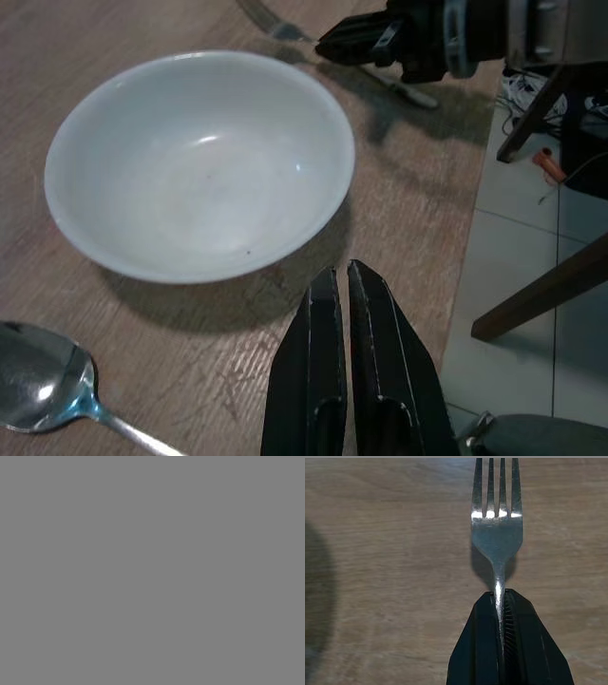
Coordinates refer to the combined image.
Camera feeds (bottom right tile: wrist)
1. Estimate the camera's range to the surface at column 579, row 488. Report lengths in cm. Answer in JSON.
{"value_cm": 15.6}
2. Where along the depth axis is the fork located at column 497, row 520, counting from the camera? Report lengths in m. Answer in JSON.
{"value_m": 0.115}
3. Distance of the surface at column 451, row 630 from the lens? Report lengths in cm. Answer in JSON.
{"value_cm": 11.6}
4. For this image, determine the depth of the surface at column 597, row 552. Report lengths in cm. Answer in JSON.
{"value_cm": 13.2}
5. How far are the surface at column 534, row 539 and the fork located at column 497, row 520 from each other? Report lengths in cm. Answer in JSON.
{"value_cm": 3.1}
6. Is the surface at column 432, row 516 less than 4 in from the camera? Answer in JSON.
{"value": false}
